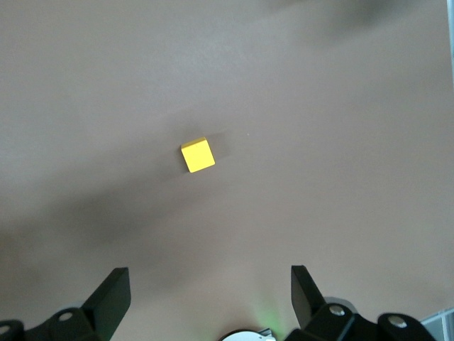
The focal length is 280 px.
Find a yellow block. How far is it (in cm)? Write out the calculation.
Pixel: (196, 150)
Edges: (192, 140), (203, 168)
Size in the image = √((203 − 192)² + (168 − 140)²) = 30 px
Physical size ≈ 5.6 cm
Depth = focal length × physical size ÷ size in the image = 280 × 5.6 ÷ 30 = 52.3 cm
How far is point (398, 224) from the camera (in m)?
0.68
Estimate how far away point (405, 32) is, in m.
0.56
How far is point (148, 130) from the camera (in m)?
0.53
